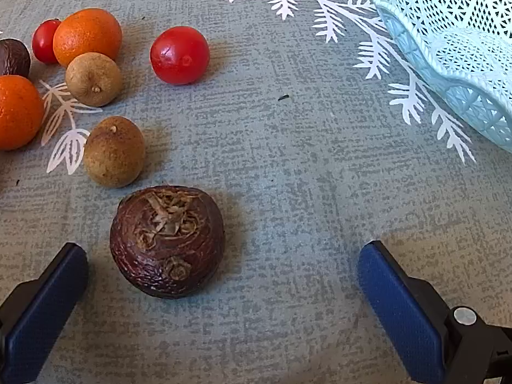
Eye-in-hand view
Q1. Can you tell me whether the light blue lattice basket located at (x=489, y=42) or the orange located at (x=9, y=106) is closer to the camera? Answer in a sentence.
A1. Between the orange located at (x=9, y=106) and the light blue lattice basket located at (x=489, y=42), the nearer to the camera turns out to be the orange.

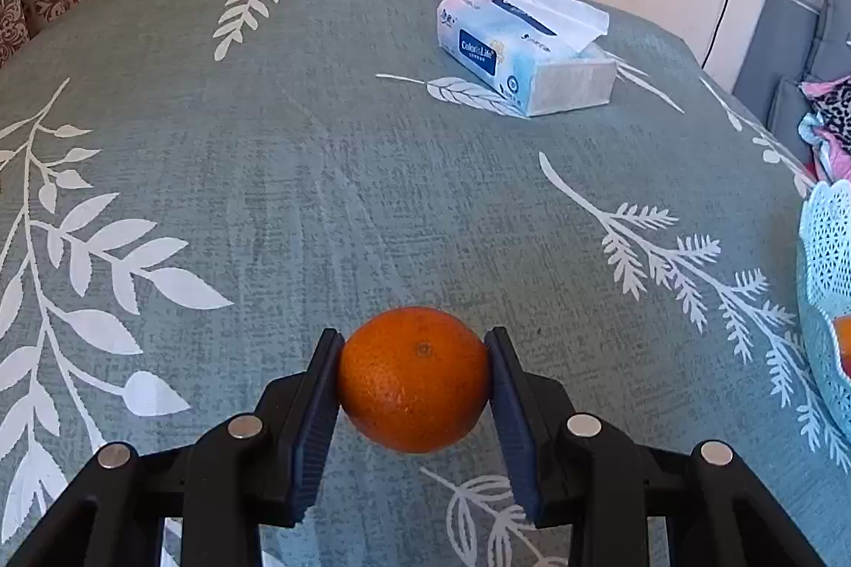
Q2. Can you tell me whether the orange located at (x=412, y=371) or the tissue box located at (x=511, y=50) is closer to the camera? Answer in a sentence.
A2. Between the tissue box located at (x=511, y=50) and the orange located at (x=412, y=371), the nearer to the camera turns out to be the orange.

